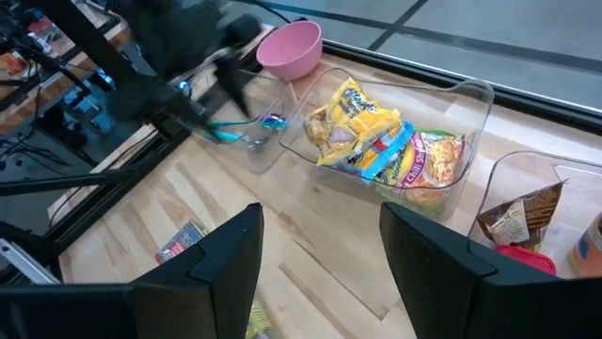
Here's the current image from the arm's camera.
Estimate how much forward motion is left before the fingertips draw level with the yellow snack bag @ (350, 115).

13.0 in ahead.

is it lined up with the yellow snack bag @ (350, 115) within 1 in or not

No.

